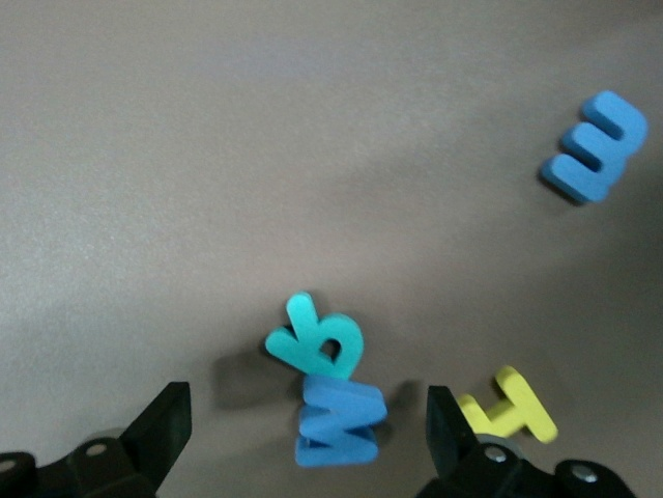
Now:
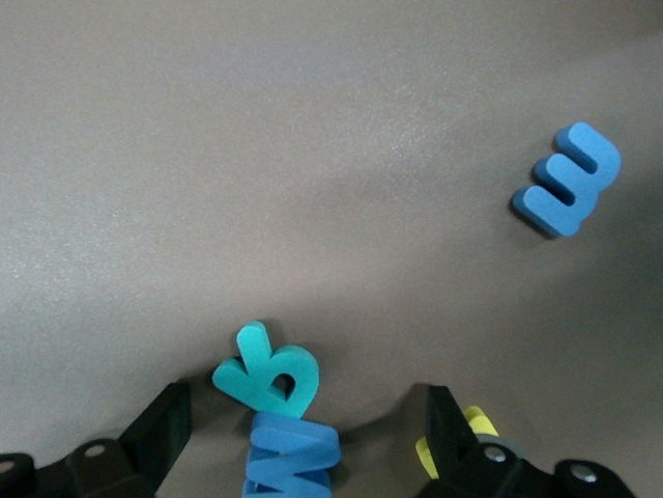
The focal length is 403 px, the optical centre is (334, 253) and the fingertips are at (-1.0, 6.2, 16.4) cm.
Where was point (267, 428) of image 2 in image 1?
[317, 389]
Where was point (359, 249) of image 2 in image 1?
[396, 221]
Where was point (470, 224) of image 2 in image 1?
[500, 194]
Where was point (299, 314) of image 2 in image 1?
[342, 285]
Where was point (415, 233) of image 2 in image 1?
[448, 205]
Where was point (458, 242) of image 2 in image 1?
[489, 211]
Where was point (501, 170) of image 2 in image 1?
[529, 142]
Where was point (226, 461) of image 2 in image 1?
[279, 420]
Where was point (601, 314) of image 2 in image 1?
[631, 276]
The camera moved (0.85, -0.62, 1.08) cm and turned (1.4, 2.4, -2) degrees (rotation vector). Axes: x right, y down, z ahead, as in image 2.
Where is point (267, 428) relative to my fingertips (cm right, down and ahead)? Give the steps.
Match in image 1: (317, 389)
Lens distortion: small
Corrected for the turn = (317, 389) rotated by (-1.4, -2.4, 2) degrees = (295, 399)
Parallax in y = 399 − 428 = -29 px
Pixels from centre = 399 − 253 = 146 px
Depth = (focal length × move down − pixels from centre × move ahead) / parallax = (403 × (-0.62) − 146 × 1.08) / (-29) = (-249.86 − 157.68) / (-29) = -407.54 / (-29) = 14.1 cm
Right of the camera = (x − centre x) × depth / focal length = (267 − 334) × 14.1 / 403 = -2.3 cm
Down from the camera = (y − centre y) × depth / focal length = (428 − 253) × 14.1 / 403 = 6.1 cm
Offset = (right, down, depth) − fingertips = (-2.3, 6.1, 14.1) − (-1.0, 6.2, 16.4) = (-1.3, -0.1, -2.3) cm
Would closing now pinch that exact spot? yes
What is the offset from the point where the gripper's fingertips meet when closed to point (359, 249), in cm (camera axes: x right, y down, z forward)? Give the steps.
Match in image 1: (396, 221)
Lens distortion: small
Corrected for the turn = (396, 221) rotated by (-1.4, -2.4, 2) degrees = (380, 233)
Parallax in x = 380 − 359 = 21 px
Pixels from centre = 380 − 334 = 46 px
Depth = (focal length × move right − pixels from centre × move ahead) / parallax = (403 × 0.85 − 46 × 1.08) / 21 = (342.55 − 49.68) / 21 = 292.87 / 21 = 13.9 cm
Right of the camera = (x − centre x) × depth / focal length = (359 − 334) × 13.9 / 403 = 0.9 cm
Down from the camera = (y − centre y) × depth / focal length = (249 − 253) × 13.9 / 403 = -0.1 cm
Offset = (right, down, depth) − fingertips = (0.9, -0.1, 13.9) − (-1.0, 6.2, 16.4) = (1.9, -6.3, -2.5) cm
Would closing now pinch that exact spot? no
